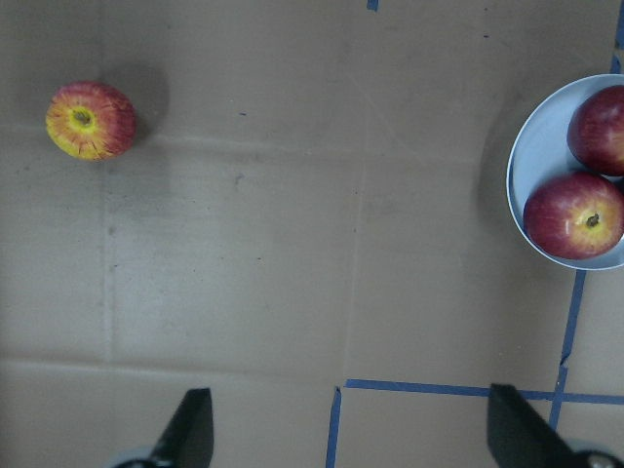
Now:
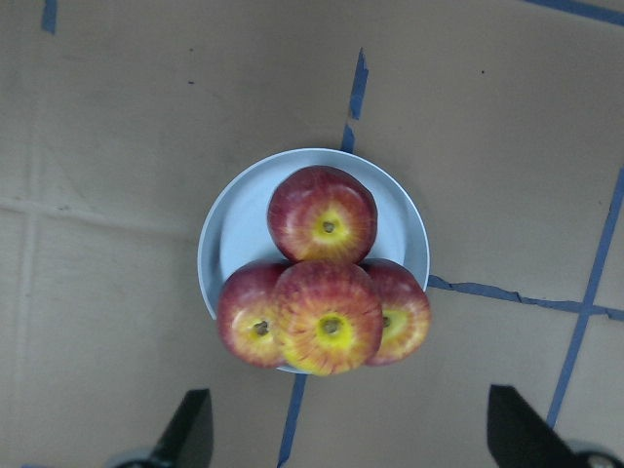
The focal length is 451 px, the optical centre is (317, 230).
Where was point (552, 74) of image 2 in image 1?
out of view
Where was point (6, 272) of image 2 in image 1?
[339, 212]
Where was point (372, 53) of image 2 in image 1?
out of view
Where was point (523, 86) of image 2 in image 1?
out of view
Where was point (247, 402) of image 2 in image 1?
[535, 304]
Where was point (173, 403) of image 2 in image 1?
[474, 311]
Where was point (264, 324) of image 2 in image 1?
[596, 216]
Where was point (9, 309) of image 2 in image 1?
[341, 243]
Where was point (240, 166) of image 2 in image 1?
[526, 101]
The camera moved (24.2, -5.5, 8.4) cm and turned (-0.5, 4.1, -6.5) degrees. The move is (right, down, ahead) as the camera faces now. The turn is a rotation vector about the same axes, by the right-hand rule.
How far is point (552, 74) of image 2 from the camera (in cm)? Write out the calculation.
Same point in image 1: out of view, so can't triangulate
Estimated depth ≈ 35.8 cm
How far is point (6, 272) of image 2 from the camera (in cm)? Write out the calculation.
Same point in image 1: (339, 212)
Lens distortion: small
Corrected for the turn = (339, 212) rotated by (0.5, -4.1, 6.5) degrees = (309, 209)
Disparity in x = 309 - 6 = 303 px
Pixels from centre = 309 - 317 = -8 px
Depth = (focal length * move right - pixels from centre * move ahead) / disparity = (451 * 24.2 - (-8) * 8.4) / 303 = (10914.2 - (-67.2)) / 303 = 10981.4 / 303 = 36.2 cm
